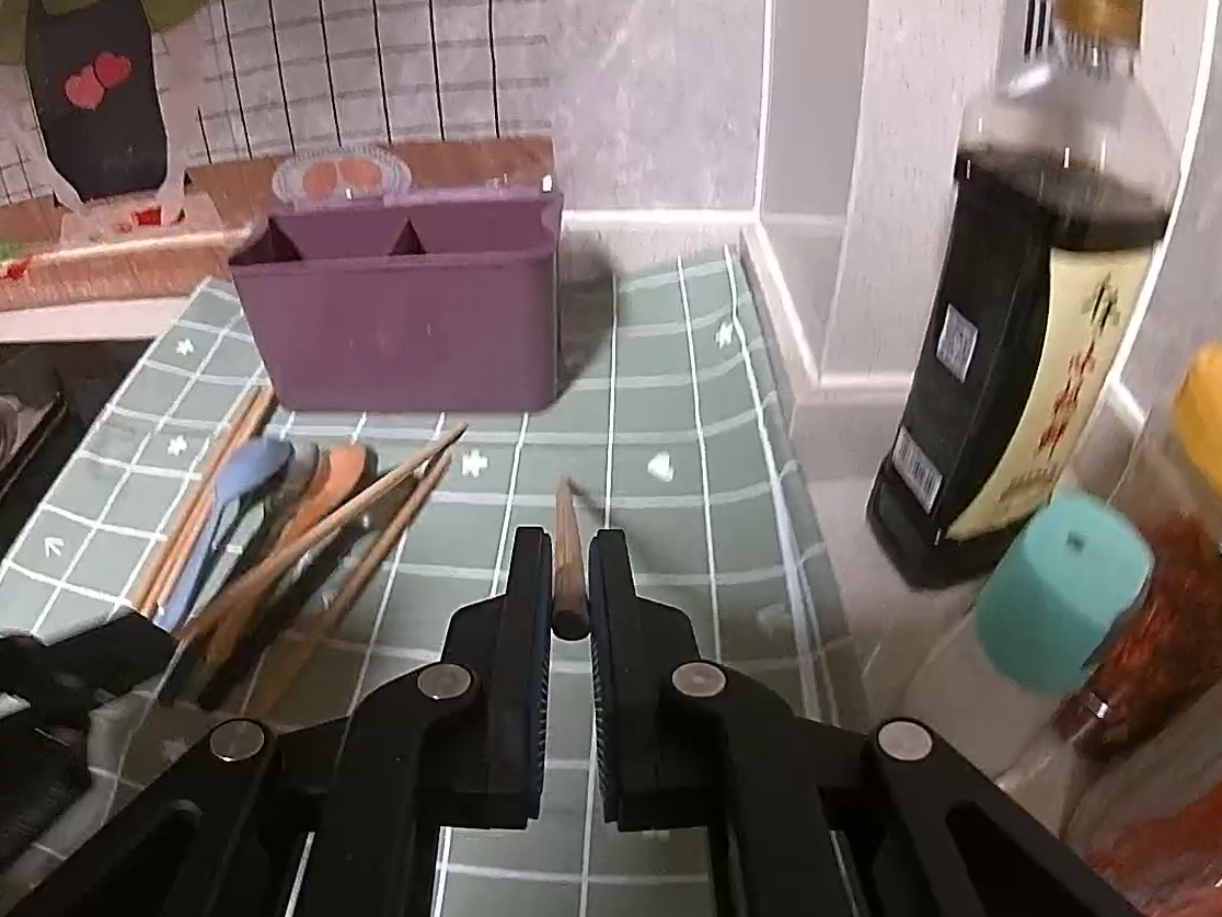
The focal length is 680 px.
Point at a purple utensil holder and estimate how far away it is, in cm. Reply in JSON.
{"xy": [387, 305], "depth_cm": 35.0}
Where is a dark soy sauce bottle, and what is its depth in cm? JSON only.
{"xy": [1062, 156], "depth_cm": 18.0}
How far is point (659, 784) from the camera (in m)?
0.064
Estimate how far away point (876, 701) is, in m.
0.236
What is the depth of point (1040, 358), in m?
0.194
